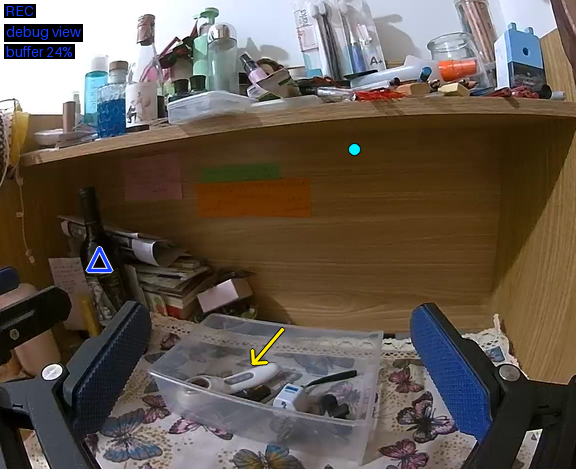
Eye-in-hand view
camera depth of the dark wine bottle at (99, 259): 410 mm.
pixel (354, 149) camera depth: 455 mm.
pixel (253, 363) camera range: 450 mm.
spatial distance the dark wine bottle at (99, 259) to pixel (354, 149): 424 mm.
